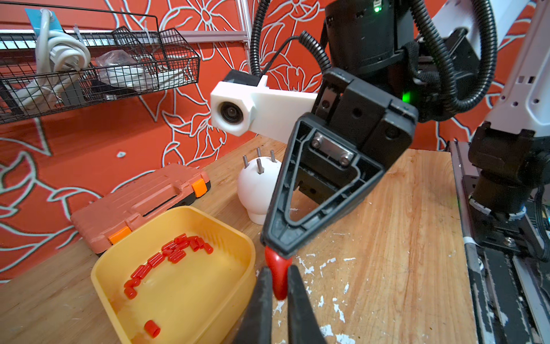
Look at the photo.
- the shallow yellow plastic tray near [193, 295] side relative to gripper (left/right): Left.
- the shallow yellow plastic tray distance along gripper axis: 4.7 inches.
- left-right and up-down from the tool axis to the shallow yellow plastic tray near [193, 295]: Left 5.2 inches; down 8.4 inches.
